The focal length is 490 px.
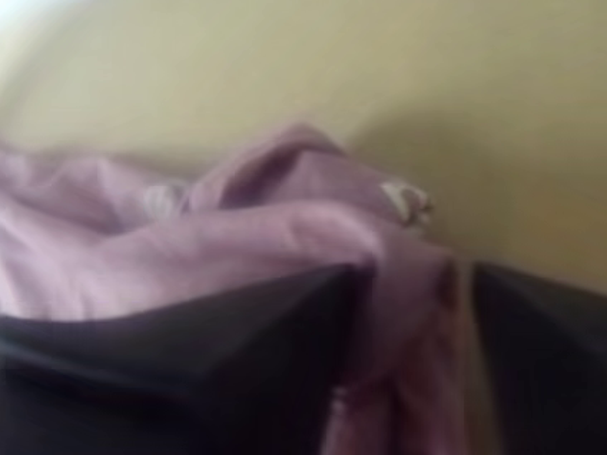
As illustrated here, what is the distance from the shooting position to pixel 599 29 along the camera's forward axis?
0.508ft

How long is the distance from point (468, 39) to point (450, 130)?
46mm

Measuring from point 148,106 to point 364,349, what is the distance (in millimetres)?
221

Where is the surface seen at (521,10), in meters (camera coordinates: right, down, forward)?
(0.090, -0.091, 0.177)

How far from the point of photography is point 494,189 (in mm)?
154

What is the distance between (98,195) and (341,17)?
15.2 centimetres

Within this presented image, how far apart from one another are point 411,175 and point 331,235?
65 mm

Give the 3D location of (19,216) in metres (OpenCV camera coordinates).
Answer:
(-0.171, 0.001, 0.258)

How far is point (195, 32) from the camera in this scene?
11.31 inches

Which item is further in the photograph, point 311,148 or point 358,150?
point 358,150

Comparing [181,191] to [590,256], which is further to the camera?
[181,191]

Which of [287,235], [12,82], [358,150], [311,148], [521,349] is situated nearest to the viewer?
[521,349]

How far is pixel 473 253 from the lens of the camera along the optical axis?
0.150 m

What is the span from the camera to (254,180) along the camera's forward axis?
0.157 metres

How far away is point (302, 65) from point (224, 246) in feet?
0.388

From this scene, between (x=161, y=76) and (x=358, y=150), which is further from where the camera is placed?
(x=161, y=76)

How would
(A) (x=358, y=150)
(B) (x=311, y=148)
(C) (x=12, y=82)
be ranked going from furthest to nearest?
(C) (x=12, y=82) > (A) (x=358, y=150) > (B) (x=311, y=148)

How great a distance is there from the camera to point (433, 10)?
0.657 feet

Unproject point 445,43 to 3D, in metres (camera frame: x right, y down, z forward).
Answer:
(0.058, -0.077, 0.189)

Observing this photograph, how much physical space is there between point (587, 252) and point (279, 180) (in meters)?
0.098

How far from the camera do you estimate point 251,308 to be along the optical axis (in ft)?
0.234

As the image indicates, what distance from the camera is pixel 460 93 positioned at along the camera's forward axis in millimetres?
176

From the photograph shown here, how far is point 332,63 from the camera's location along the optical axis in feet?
0.709
